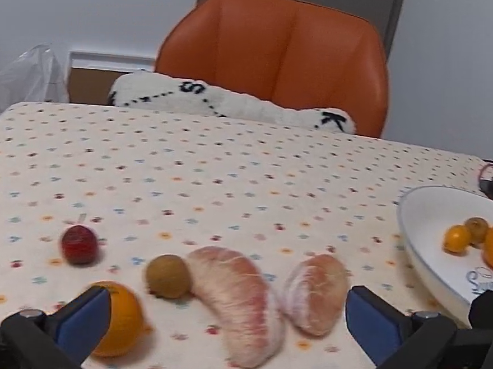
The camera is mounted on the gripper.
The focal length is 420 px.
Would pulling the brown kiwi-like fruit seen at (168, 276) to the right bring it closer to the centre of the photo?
Yes
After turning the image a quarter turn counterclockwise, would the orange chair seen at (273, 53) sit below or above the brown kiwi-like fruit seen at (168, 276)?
Above
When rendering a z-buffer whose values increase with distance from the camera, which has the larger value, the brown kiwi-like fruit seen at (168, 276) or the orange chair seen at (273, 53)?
The orange chair
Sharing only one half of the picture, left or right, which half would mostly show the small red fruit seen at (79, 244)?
Left
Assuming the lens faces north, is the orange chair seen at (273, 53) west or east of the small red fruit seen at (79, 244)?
East
